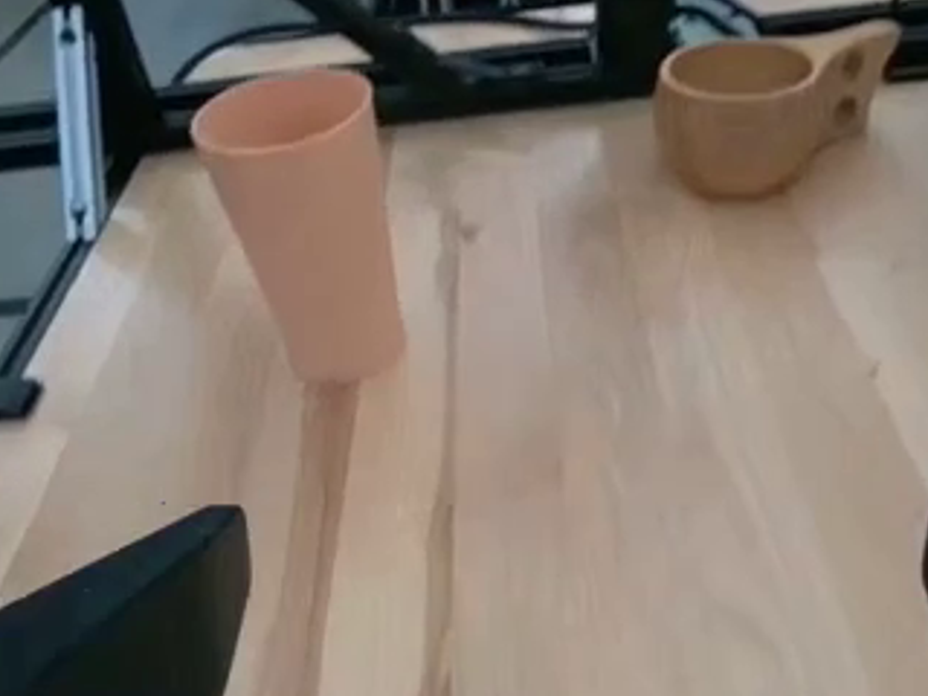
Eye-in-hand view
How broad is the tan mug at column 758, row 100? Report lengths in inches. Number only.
3.4

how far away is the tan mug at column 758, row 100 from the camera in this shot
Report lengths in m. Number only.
0.494

